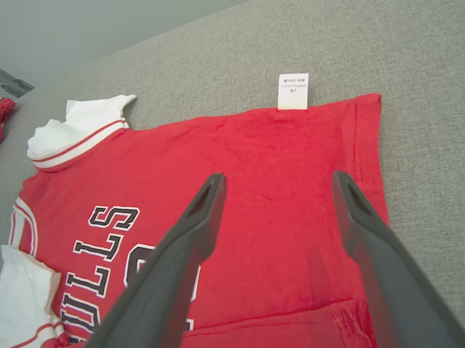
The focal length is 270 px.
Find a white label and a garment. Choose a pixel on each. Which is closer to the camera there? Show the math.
White label: at (292, 81), depth ≈ 23.3 cm
Garment: at (108, 193), depth ≈ 28.5 cm
Depths: 23.3 < 28.5
Closer: white label
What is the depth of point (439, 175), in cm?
18.3
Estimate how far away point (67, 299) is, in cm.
25.5
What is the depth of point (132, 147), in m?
0.30
